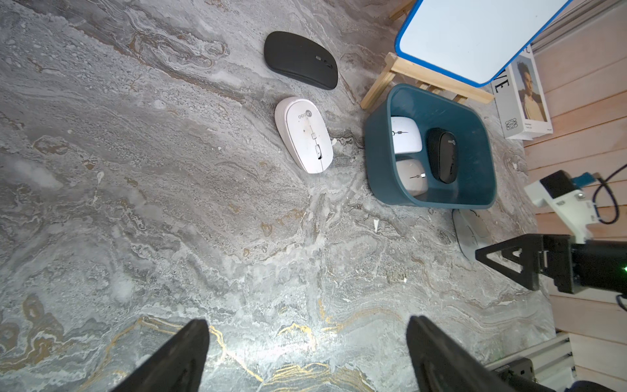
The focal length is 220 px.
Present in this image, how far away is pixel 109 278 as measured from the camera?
0.624 ft

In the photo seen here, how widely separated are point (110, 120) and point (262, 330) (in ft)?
0.810

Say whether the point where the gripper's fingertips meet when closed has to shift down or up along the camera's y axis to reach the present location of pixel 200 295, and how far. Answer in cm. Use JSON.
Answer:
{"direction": "down", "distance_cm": 3.9}

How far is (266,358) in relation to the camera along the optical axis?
0.232 metres

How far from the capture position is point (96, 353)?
0.180 m

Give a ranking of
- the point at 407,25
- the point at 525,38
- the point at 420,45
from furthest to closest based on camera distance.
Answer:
the point at 525,38, the point at 420,45, the point at 407,25

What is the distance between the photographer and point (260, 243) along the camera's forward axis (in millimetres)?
249

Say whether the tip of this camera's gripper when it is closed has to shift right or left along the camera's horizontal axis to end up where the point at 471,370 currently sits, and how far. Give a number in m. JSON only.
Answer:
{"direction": "right", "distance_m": 0.047}

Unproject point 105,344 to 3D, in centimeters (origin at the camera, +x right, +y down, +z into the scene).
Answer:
(-16.9, 11.4, 18.3)

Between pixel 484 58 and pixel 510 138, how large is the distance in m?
0.346

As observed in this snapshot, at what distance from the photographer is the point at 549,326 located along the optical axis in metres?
0.486

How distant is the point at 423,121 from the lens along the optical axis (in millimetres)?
384

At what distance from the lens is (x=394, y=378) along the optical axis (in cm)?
29.4

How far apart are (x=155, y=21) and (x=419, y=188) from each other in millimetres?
390

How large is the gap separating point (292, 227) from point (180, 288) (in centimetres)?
12.8

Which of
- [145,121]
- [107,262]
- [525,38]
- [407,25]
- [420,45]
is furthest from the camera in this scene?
[525,38]

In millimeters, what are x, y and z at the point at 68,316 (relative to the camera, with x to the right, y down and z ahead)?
(-193, 88, 176)

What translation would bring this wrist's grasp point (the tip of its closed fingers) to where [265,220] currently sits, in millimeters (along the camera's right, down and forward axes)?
(-50, -27, 161)

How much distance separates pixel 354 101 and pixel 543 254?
0.314 m

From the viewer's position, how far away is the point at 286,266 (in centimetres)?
25.8

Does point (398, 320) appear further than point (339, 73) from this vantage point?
No

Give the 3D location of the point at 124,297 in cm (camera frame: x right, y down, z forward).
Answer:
(-16.1, 8.0, 19.3)

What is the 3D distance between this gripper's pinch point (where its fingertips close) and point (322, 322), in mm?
192

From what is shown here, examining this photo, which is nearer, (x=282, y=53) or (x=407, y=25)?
(x=407, y=25)

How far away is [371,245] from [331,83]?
22.6 centimetres

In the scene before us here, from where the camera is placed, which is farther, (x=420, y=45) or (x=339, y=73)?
(x=339, y=73)

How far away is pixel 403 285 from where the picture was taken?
327 millimetres
